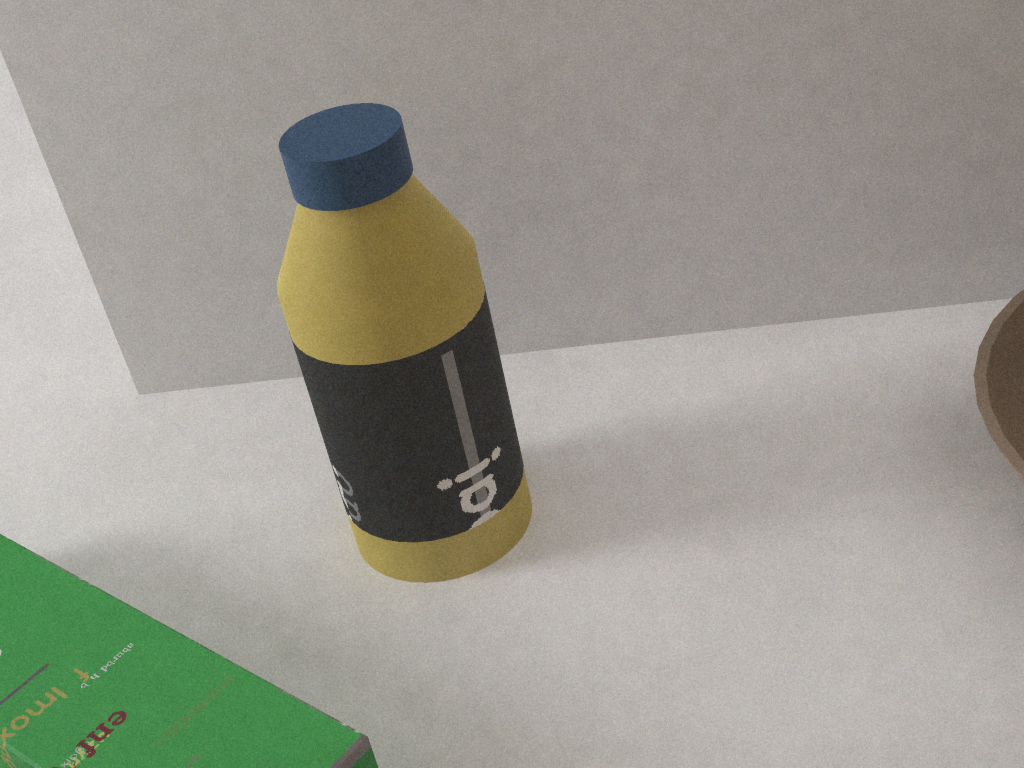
Looking at this photo, what's the depth of the bottle @ (398, 352) in metres? Roughly is fine. Reply in plain English.
Along the camera's viewing axis, the bottle @ (398, 352) is 0.35 m out.

How much distance separates the camera from the spot at pixel (485, 39) in metres? Roughly is fine. Reply in plain English.
Relative to the camera, the spot at pixel (485, 39) sits at a depth of 0.42 m.

Camera distance of the spot at pixel (179, 55) in metres? Roughly is fine. Reply in plain English.
The spot at pixel (179, 55) has a depth from the camera of 0.43 m.

Compute the depth of the spot at pixel (738, 22) in camera coordinates. Use metres. Roughly is fine. Reply in plain English.
From where the picture was taken, the spot at pixel (738, 22) is about 0.41 m away.

Estimate the camera's range to the spot at pixel (971, 294). Use metres. Roughly is fine. Reply in plain English.
The z-distance from the camera to the spot at pixel (971, 294) is 0.46 m.

